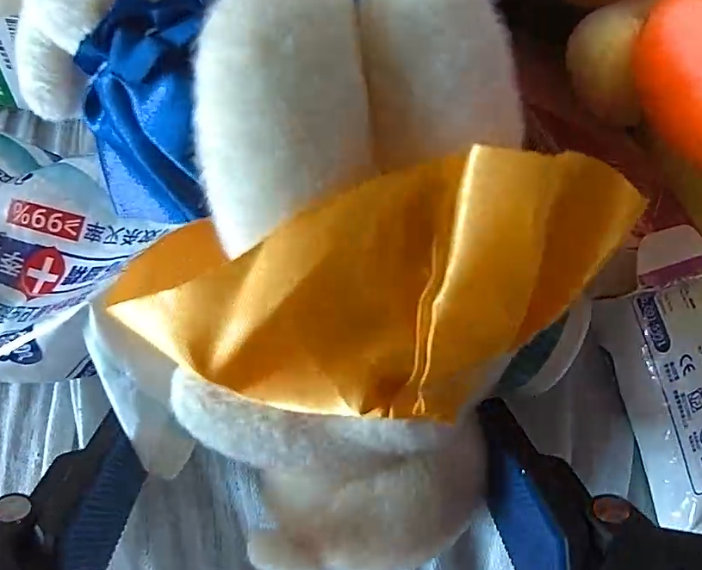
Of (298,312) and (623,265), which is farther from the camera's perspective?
(623,265)

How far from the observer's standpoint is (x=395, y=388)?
0.231 ft

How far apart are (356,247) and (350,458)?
0.115 ft

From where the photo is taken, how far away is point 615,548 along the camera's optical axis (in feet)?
0.22

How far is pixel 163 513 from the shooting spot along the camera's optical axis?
109 mm

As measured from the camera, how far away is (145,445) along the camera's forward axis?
93mm

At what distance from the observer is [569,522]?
0.08 meters

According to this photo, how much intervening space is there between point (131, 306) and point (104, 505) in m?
0.04

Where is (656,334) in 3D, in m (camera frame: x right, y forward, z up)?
(0.080, 0.121, -0.014)

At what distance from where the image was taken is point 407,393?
7.0 cm

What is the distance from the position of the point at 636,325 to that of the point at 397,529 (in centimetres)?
8.2

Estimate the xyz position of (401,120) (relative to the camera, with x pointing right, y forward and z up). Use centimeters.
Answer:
(0.7, 6.7, 2.1)

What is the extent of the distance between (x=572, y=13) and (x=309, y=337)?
0.13m

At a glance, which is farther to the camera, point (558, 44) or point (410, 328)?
point (558, 44)

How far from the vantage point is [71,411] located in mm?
110

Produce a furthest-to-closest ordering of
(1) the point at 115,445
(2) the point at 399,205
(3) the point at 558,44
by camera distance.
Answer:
(3) the point at 558,44 → (1) the point at 115,445 → (2) the point at 399,205

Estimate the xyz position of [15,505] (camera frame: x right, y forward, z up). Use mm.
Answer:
(-53, 68, -37)

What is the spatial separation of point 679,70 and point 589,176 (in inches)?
1.87

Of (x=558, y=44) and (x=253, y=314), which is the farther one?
(x=558, y=44)

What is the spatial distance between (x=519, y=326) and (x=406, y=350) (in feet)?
0.06

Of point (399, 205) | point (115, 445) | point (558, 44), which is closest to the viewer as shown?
point (399, 205)

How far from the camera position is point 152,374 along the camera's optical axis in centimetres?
8.9

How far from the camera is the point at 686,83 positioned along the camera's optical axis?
0.282 feet
